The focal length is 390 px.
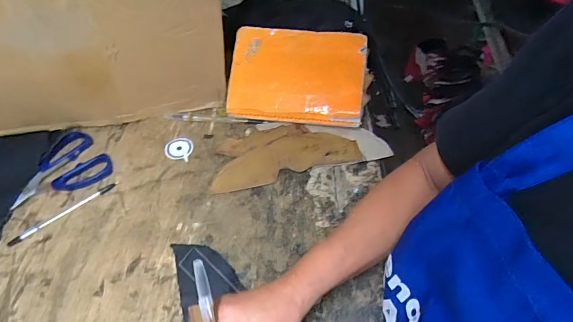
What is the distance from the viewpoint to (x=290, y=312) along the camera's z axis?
0.345 m

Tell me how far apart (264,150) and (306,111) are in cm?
8.4

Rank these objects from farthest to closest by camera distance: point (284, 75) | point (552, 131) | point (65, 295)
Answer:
point (284, 75) > point (65, 295) > point (552, 131)

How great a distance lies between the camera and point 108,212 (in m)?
0.501

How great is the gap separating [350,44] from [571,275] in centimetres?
44.1

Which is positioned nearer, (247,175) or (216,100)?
(247,175)

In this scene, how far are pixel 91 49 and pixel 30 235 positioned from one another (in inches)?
9.42

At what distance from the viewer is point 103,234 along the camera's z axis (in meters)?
0.480

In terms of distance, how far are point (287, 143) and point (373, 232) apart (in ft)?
0.687

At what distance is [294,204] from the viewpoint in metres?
0.501

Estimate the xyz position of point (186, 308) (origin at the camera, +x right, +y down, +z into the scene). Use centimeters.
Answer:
(-10.8, 15.9, 42.2)

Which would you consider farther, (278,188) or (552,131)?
(278,188)

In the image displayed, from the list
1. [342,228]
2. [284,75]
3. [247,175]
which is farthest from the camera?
[284,75]

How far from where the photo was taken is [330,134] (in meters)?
0.563

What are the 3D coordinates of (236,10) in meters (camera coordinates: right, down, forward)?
(-0.097, -0.289, 0.748)

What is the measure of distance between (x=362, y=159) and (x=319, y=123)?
0.083 m

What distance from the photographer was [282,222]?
1.594 feet

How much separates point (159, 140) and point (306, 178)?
22.6cm

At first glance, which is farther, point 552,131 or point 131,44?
point 131,44

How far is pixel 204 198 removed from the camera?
0.509 meters

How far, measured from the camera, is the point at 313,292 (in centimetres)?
36.1

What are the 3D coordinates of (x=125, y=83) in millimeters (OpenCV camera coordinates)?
(-216, -105, 524)

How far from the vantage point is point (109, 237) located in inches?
18.81
